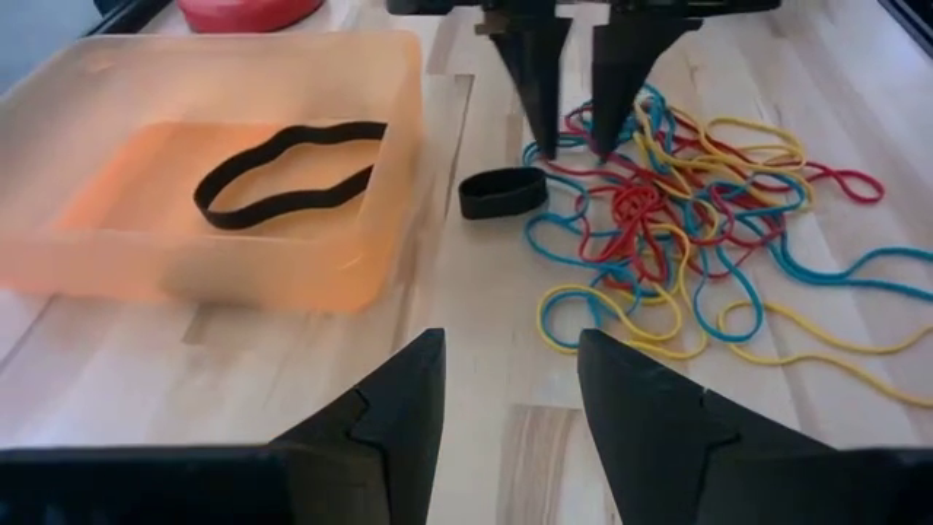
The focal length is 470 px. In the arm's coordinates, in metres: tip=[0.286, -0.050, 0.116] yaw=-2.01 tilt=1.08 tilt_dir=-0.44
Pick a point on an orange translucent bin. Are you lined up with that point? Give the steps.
Orange translucent bin: at (140, 107)
Where the gripper would land if lowered vertically: (497, 497)
Offset right in the image ≈ -0.267 m
Offset up in the image ≈ 0.275 m
Image right, in the arm's axes = (cos(yaw), sin(yaw)) = (cos(-2.01), sin(-2.01)) = (-0.425, -0.905)
Image up, in the arm's axes = (-sin(yaw), cos(yaw)) = (0.905, -0.425)
Move = offset right × image right + offset up × image up = -0.267 × (-0.425, -0.905) + 0.275 × (0.905, -0.425) = (0.362, 0.125) m
New position = tip + move = (0.286, -0.050) + (0.362, 0.125) = (0.648, 0.075) m
Distance to move = √(0.362² + 0.125²) = 0.383 m
Lined up (within 0.02 m)? 0.383 ≥ 0.02, so no
